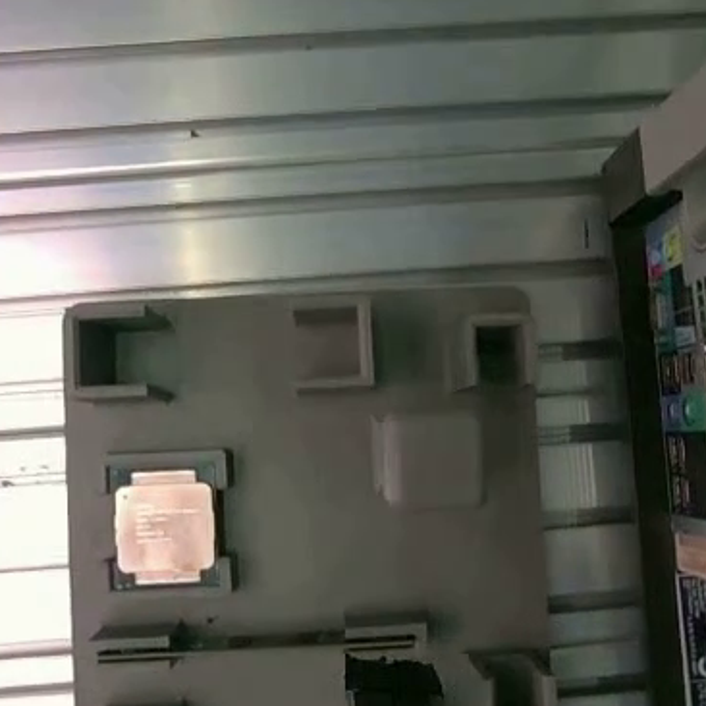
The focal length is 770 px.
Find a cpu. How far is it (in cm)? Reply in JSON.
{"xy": [162, 525], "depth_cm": 33.4}
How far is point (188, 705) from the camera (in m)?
0.346
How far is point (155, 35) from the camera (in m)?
0.366
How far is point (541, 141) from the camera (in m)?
0.368
